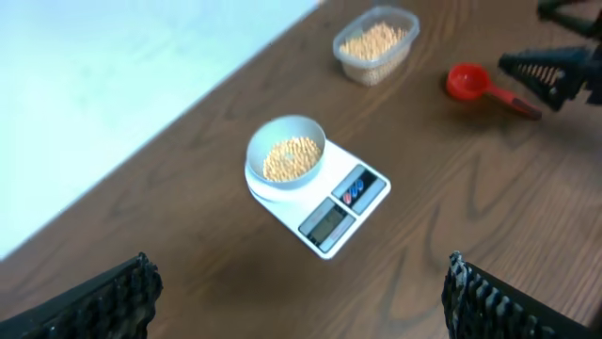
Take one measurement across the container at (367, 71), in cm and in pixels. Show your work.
Physical size ≈ 12.5 cm
Edge pixels: (357, 18), (398, 64)
Apparent size = √((398 - 357)² + (64 - 18)²) = 62 px
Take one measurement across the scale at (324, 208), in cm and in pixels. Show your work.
Physical size ≈ 15.3 cm
Edge pixels: (281, 220), (344, 150)
Apparent size = √((344 - 281)² + (220 - 150)²) = 94 px
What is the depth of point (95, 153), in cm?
58.1
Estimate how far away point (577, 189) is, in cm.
41.4
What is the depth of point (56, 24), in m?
0.450
